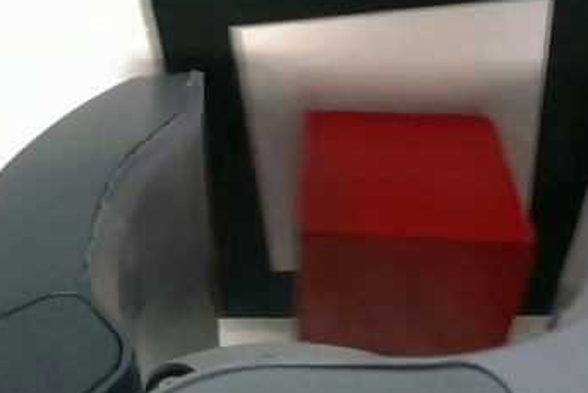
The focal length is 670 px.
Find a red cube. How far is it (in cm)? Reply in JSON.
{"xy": [415, 234], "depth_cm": 11.3}
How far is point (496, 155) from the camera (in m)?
0.13
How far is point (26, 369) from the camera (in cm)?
6.8
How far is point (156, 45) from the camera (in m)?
0.15
